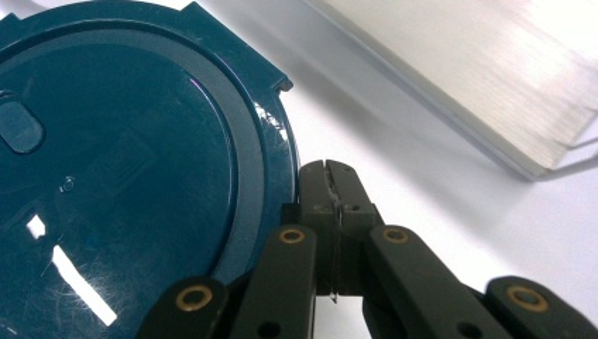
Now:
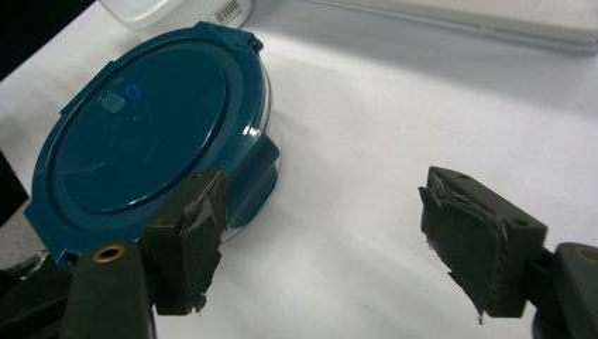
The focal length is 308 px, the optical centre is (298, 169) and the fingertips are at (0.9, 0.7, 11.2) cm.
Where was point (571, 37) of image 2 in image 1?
[522, 163]
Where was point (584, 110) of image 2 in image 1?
[502, 245]
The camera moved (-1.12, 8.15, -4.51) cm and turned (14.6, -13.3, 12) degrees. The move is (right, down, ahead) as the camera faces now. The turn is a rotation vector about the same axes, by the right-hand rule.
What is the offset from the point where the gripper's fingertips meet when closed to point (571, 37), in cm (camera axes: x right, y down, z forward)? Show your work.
Match in image 1: (522, 163)
Lens distortion: small
Without the rotation = (522, 163) rotated by (-14.6, 13.3, -12) degrees = (660, 183)
Shift in y = 183 - 37 = 146 px
Pixels from centre = 183 - 169 = 14 px
Depth = (focal length · move down - pixels from centre · move ahead) / shift = (308 · 8.15 - 14 · (-4.51)) / 146 = (2510.2 - (-63.14)) / 146 = 2573.34 / 146 = 17.6 cm
Right of the camera ≈ 15.8 cm
Down from the camera ≈ -7.6 cm
From the fingertips = (right, down, depth) - fingertips = (15.8, -7.6, 17.6) - (0.9, 0.7, 11.2) = (14.9, -8.3, 6.4) cm
Between the fingers? no
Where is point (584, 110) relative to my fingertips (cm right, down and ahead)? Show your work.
Match in image 1: (502, 245)
Lens distortion: small
Without the rotation = (502, 245) rotated by (-14.6, 13.3, -12) degrees = (682, 295)
Shift in y = 295 - 110 = 185 px
Pixels from centre = 295 - 169 = 126 px
Depth = (focal length · move down - pixels from centre · move ahead) / shift = (308 · 8.15 - 126 · (-4.51)) / 185 = (2510.2 - (-568.26)) / 185 = 3078.46 / 185 = 16.6 cm
Right of the camera ≈ 15.6 cm
Down from the camera ≈ -3.2 cm
From the fingertips = (right, down, depth) - fingertips = (15.6, -3.2, 16.6) - (0.9, 0.7, 11.2) = (14.7, -3.9, 5.4) cm
Between the fingers? no
